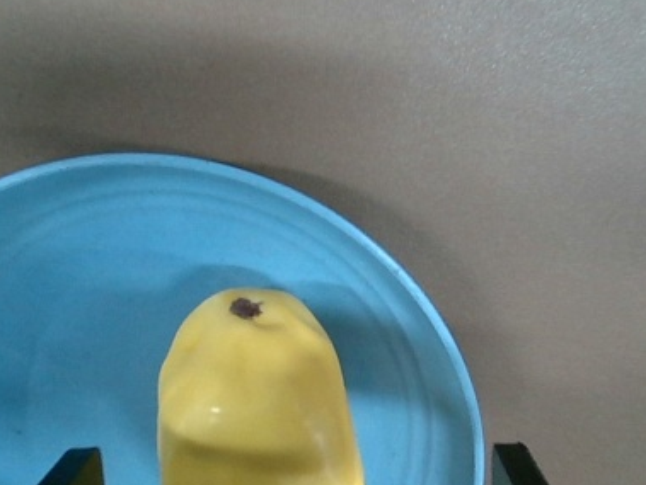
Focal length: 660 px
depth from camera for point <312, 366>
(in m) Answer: 0.163 metres.
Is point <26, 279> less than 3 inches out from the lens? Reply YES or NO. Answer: NO.
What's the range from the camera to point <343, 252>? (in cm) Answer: 19.1 centimetres.
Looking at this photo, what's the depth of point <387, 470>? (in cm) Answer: 21.5 centimetres.
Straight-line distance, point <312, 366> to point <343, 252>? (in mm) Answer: 40 millimetres.
